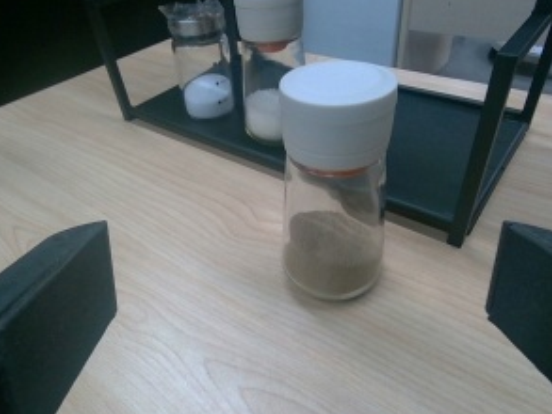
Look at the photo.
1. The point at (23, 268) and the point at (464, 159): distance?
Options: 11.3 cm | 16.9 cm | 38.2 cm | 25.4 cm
38.2 cm
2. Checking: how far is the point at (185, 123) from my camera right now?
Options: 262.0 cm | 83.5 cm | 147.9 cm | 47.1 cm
47.1 cm
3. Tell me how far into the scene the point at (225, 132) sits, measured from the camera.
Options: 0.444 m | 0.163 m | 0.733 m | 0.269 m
0.444 m
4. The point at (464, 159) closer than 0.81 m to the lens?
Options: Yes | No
Yes
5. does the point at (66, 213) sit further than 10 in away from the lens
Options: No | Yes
Yes
